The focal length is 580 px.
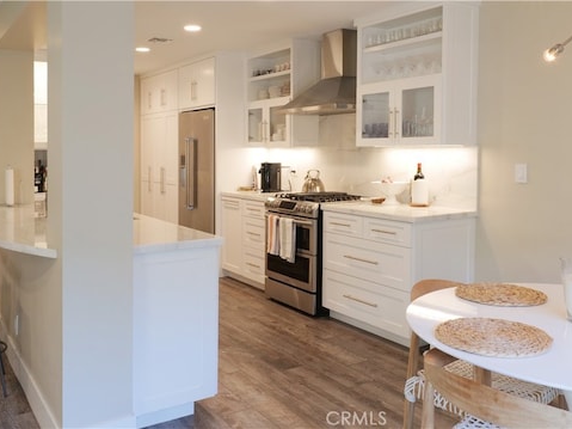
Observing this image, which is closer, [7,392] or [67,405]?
[67,405]

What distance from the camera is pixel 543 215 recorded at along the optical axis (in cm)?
368

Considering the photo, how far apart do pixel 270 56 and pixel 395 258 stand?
2.94m

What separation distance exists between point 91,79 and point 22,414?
1.76 meters

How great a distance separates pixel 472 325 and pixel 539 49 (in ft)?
8.15

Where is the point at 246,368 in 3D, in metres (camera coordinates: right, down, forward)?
(-0.25, 0.96, 3.60)

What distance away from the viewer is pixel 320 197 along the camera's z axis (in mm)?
4952

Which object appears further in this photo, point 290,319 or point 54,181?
point 290,319

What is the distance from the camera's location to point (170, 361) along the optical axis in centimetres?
281

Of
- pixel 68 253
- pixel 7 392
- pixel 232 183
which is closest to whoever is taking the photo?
pixel 68 253

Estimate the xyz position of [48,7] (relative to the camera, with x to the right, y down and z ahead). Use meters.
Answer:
(-1.04, -0.90, 2.50)

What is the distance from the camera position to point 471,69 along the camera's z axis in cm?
403

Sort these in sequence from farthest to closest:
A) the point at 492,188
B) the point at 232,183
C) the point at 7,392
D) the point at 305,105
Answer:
the point at 232,183
the point at 305,105
the point at 492,188
the point at 7,392

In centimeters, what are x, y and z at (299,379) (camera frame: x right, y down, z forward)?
(8, 98, 344)

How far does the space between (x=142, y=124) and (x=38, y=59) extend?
216 centimetres

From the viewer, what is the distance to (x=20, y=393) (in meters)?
3.17

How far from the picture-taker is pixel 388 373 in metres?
3.54

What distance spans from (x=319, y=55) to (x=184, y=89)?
1.84 m

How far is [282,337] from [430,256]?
121 cm

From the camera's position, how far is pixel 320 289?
4.69m

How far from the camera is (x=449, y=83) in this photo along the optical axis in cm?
393

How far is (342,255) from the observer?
4.44 meters

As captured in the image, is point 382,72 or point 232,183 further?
point 232,183
